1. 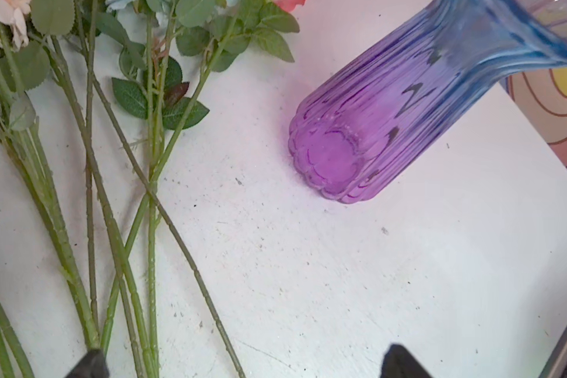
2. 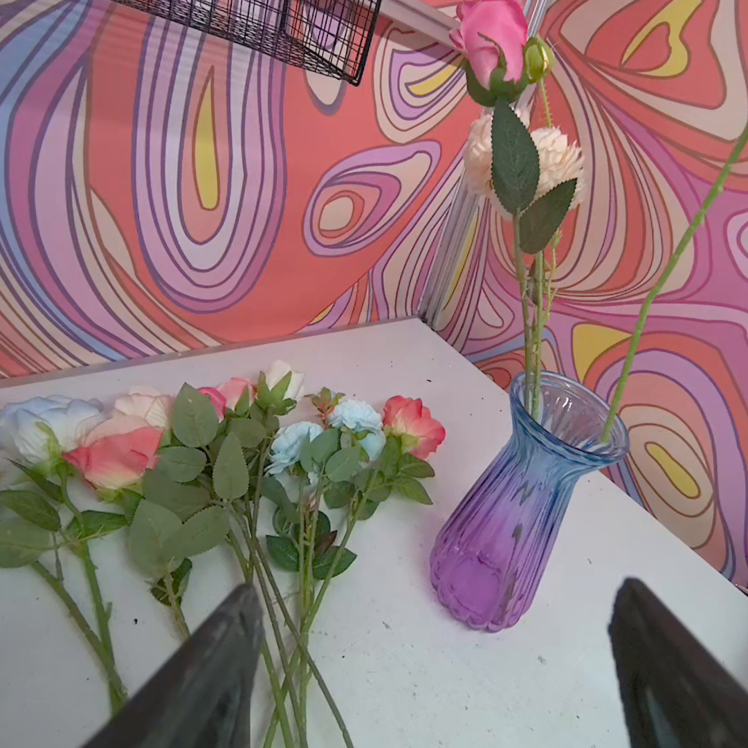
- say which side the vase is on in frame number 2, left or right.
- right
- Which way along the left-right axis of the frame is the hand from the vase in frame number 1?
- left
